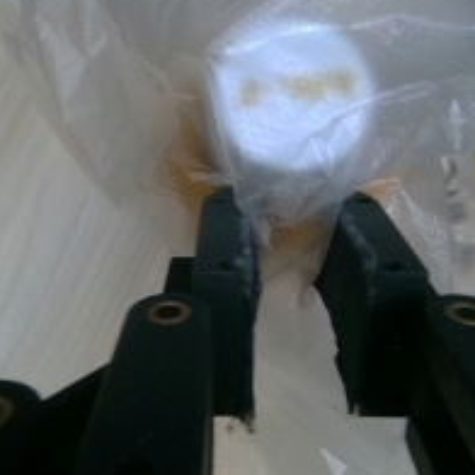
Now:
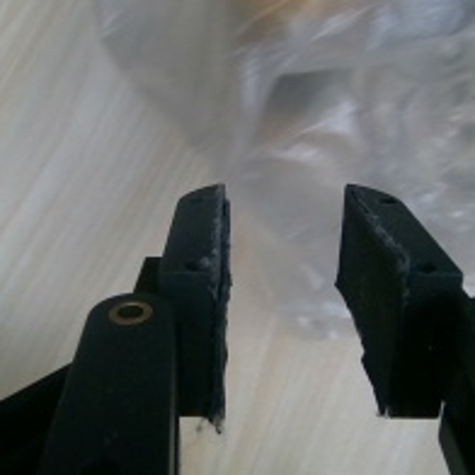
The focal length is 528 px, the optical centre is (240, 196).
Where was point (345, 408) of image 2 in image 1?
out of view
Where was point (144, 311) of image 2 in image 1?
on the gripper
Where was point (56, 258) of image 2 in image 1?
hidden
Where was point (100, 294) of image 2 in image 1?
hidden
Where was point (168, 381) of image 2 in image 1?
on the gripper
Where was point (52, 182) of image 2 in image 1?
[4, 343]
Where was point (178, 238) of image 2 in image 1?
on the gripper
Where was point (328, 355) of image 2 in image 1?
out of view
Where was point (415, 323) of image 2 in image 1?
on the gripper
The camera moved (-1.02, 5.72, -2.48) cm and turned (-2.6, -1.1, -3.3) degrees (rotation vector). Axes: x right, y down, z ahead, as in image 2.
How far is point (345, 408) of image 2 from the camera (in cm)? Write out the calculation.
In image 1: out of view, so can't triangulate
Estimated depth ≈ 25.9 cm
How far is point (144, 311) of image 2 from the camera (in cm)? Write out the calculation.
In image 1: it moves with the camera, so can't triangulate
Estimated depth ≈ 7.2 cm
